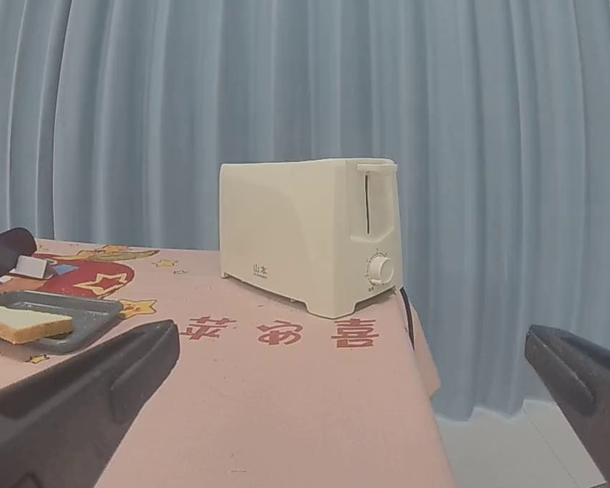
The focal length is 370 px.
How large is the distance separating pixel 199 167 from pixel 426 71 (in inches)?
31.17

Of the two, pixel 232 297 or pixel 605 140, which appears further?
pixel 605 140

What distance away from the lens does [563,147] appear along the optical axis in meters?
0.99

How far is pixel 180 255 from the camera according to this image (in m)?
0.67

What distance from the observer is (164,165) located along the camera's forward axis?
118.0 cm

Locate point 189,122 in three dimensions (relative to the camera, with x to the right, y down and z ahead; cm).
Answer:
(-38.3, -37.7, 114.1)

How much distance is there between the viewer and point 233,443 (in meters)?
0.22

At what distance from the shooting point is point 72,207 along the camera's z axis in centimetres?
125.5

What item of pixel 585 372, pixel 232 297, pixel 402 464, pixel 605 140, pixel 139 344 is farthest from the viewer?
pixel 605 140

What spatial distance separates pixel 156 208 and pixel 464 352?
1.12 meters

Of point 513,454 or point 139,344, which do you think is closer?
point 139,344

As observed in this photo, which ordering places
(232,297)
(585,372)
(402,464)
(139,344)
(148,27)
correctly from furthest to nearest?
(148,27), (232,297), (402,464), (139,344), (585,372)

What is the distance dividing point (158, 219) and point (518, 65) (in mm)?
1280

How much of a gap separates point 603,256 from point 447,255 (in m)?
0.56

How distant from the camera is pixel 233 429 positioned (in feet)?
0.76

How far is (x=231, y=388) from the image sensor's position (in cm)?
27.7

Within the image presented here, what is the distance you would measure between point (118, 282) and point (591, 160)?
4.296ft

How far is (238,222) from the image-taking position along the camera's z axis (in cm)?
48.0

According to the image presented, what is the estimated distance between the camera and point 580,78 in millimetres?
920

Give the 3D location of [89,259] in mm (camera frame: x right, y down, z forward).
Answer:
(-373, 41, 617)

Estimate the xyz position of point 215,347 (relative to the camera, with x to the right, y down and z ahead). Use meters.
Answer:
(-0.081, 0.095, 0.339)

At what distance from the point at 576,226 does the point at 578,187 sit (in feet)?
0.42

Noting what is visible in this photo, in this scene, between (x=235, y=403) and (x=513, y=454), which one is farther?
(x=513, y=454)
